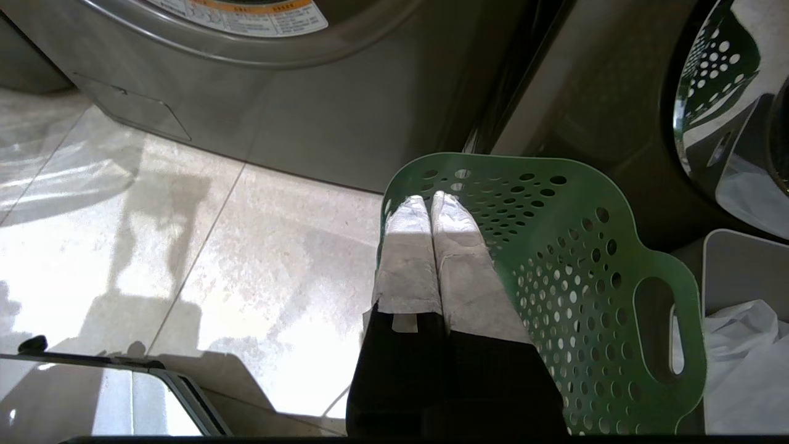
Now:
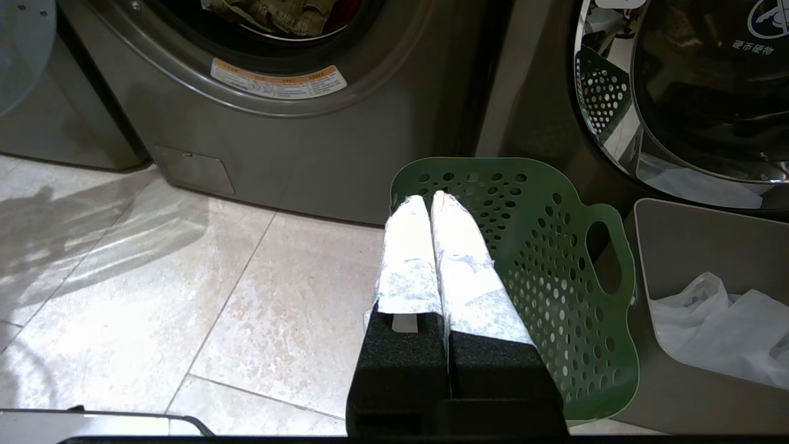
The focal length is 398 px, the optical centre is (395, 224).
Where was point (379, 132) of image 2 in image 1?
[373, 96]
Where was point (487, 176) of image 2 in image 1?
[515, 175]
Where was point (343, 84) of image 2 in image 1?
[322, 23]
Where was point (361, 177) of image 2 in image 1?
[348, 143]
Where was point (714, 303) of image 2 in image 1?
[762, 340]
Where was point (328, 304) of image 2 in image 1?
[305, 289]
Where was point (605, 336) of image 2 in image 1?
[637, 413]
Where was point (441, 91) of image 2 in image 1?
[466, 54]
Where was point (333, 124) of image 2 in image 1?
[309, 79]
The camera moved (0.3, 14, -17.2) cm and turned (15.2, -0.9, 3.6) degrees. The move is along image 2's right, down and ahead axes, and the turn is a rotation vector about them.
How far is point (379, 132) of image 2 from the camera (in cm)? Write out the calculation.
In image 1: (373, 96)
Lens distortion: small
With the camera's turn undone = (373, 96) rotated by (-15.2, 0.9, -3.6) degrees = (376, 207)
Parallax in y = 207 - 132 = 75 px
Pixels from centre = 207 - 224 = -17 px
Depth = (focal length × move down - pixels from centre × move ahead) / parallax = (398 × 14 - (-17) × (-17.2)) / 75 = (5572 - 292.4) / 75 = 5279.6 / 75 = 70.4 cm
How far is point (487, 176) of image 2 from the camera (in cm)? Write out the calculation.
In image 1: (515, 175)
Lens distortion: small
With the camera's turn undone = (515, 175) rotated by (-15.2, 0.9, -3.6) degrees = (522, 273)
Parallax in y = 273 - 176 = 97 px
Pixels from centre = 273 - 224 = 49 px
Depth = (focal length × move down - pixels from centre × move ahead) / parallax = (398 × 14 - 49 × (-17.2)) / 97 = (5572 - (-842.8)) / 97 = 6414.8 / 97 = 66.1 cm
